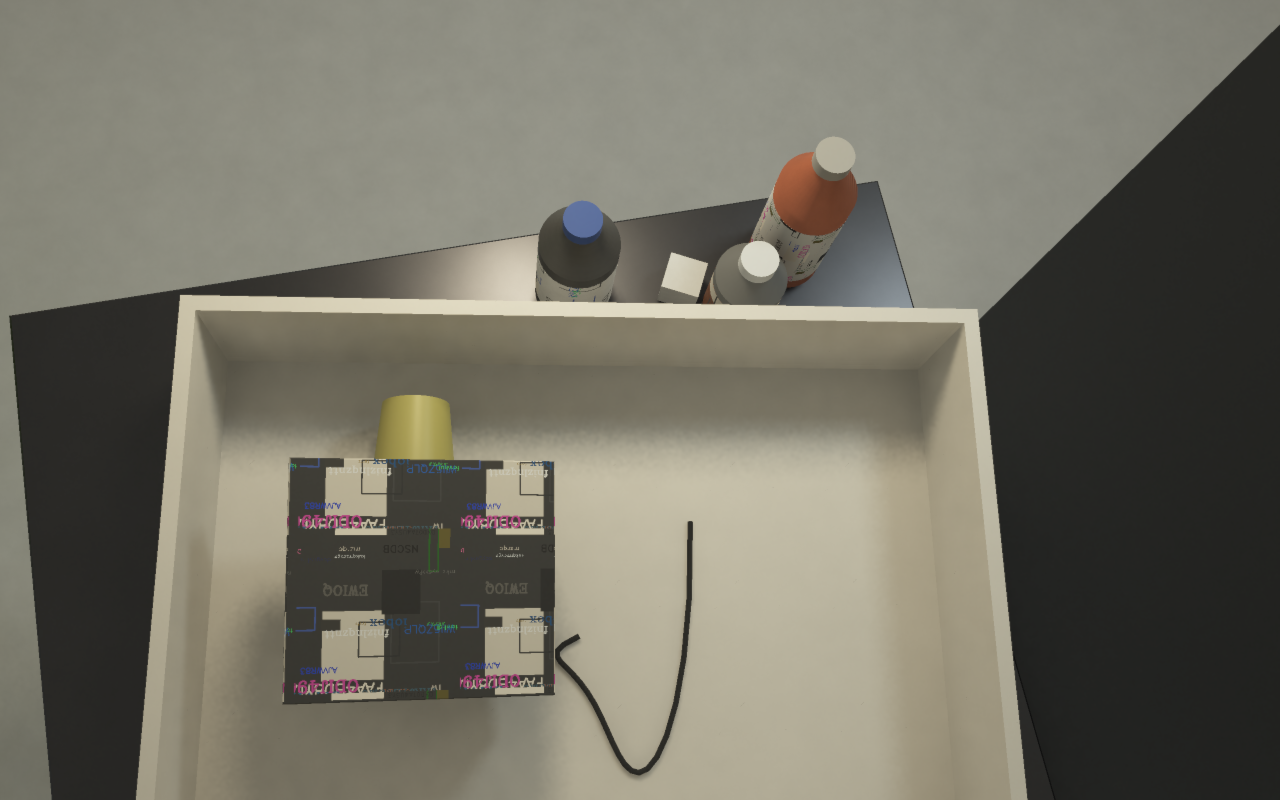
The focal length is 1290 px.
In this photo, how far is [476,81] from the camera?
6.530 ft

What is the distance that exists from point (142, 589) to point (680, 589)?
417mm

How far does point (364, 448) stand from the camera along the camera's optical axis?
3.400ft

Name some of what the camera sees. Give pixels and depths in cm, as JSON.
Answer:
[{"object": "block", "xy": [682, 280], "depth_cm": 107.5}]

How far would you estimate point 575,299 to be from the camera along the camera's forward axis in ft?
3.373

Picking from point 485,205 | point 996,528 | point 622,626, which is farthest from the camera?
point 485,205

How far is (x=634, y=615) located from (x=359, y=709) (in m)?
0.223

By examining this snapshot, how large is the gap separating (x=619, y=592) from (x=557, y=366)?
0.640 feet

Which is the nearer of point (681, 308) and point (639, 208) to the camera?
point (681, 308)

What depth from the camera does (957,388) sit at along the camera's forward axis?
1.008 metres

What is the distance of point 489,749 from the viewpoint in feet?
3.213

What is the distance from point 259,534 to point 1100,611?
1.001 m

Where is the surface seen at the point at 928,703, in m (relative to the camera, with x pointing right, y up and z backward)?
(0.230, -0.242, -1.024)

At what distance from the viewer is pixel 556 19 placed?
2036 millimetres

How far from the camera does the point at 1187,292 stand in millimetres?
1242

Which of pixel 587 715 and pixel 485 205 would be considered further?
pixel 485 205

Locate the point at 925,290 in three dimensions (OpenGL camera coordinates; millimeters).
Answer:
(437, 167, -1966)

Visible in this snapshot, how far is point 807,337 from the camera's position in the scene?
1019mm
